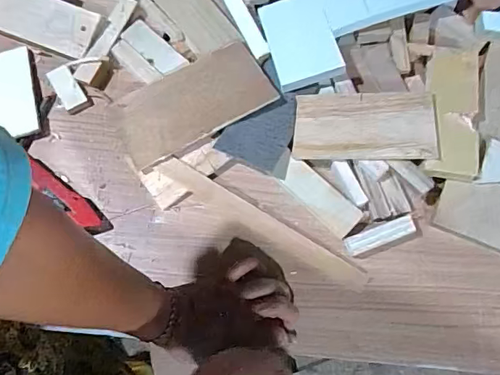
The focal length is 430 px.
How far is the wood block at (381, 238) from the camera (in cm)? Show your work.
Endpoints: (345, 248), (414, 222)
True span ≈ 7.5 cm
Apparent span = √((414 − 345)² + (248 − 222)²) = 74 px
Distance = focal length × true span ÷ apparent span = 430 × 7.5 ÷ 74 = 43.6 cm
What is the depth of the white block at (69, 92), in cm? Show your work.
Endpoints: (56, 67), (81, 110)
True span ≈ 5.8 cm
Apparent span = √((81 − 56)² + (110 − 67)²) = 50 px
Distance = focal length × true span ÷ apparent span = 430 × 5.8 ÷ 50 = 49.9 cm
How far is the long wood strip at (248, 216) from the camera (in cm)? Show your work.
Endpoints: (160, 163), (363, 287)
True span ≈ 24.8 cm
Apparent span = √((363 − 160)² + (287 − 163)²) = 238 px
Distance = focal length × true span ÷ apparent span = 430 × 24.8 ÷ 238 = 44.8 cm
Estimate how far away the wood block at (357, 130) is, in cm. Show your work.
Endpoints: (295, 127), (436, 127)
True span ≈ 14.9 cm
Apparent span = 436 − 295 = 141 px
Distance = focal length × true span ÷ apparent span = 430 × 14.9 ÷ 141 = 45.4 cm
